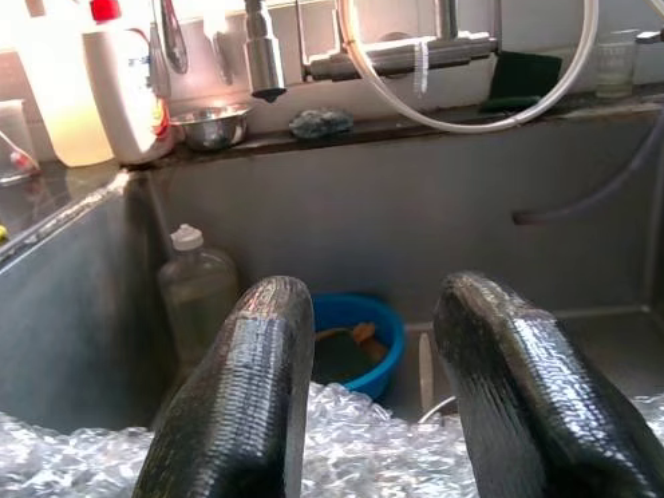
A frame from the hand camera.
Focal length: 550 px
Q: Check which of the spot at (x=617, y=52) and the spot at (x=35, y=271) is farther from the camera.
A: The spot at (x=617, y=52)
Q: What distance separates the spot at (x=133, y=228) from the camera? Report lengths in cm.
A: 51.5 cm
Q: What's the depth of the spot at (x=32, y=331) in this frame? Report lengths in cm.
A: 36.8 cm
